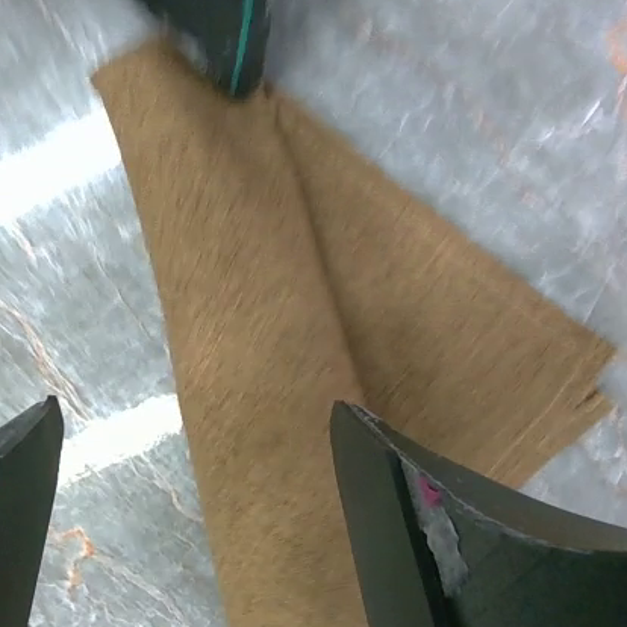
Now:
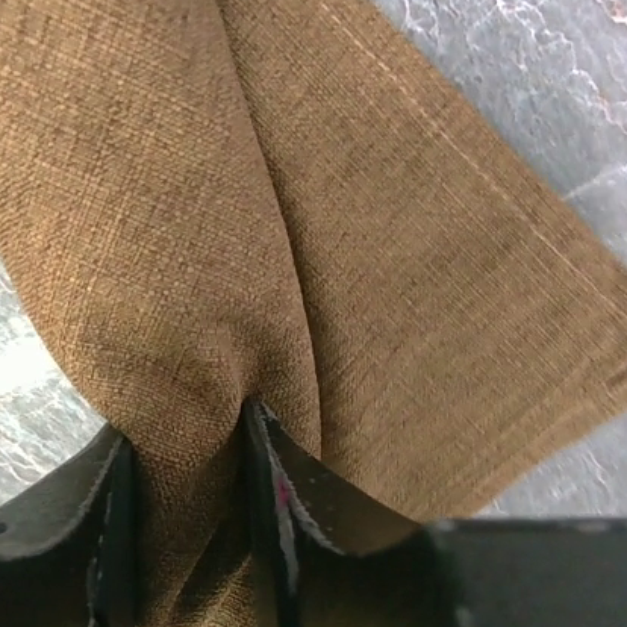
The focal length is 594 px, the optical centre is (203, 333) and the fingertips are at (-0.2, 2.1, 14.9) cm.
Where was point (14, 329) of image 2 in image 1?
[150, 367]
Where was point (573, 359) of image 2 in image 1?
[555, 386]
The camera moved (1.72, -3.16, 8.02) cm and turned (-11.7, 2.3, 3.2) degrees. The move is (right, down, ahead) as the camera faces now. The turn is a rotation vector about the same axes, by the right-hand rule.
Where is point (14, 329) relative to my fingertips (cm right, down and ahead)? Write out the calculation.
In image 1: (150, 367)
Lens distortion: small
With the camera's turn undone = (150, 367) rotated by (11.7, -2.3, -3.2) degrees = (124, 249)
Parallax in x = 124 - 14 = 110 px
Pixels from centre = 124 - 203 = -79 px
Depth = (focal length × move right - pixels from centre × move ahead) / parallax = (594 × 1.72 - (-79) × 8.02) / 110 = (1021.68 - (-633.58)) / 110 = 1655.26 / 110 = 15.0 cm
Right of the camera = (x - centre x) × depth / focal length = (14 - 203) × 15.0 / 594 = -4.8 cm
Down from the camera = (y - centre y) × depth / focal length = (329 - 333) × 15.0 / 594 = -0.1 cm
From the fingertips = (right, down, depth) - fingertips = (-4.8, -0.1, 15.0) - (-0.2, 2.1, 14.9) = (-4.6, -2.2, 0.1) cm
Would closing now pinch that exact spot? no
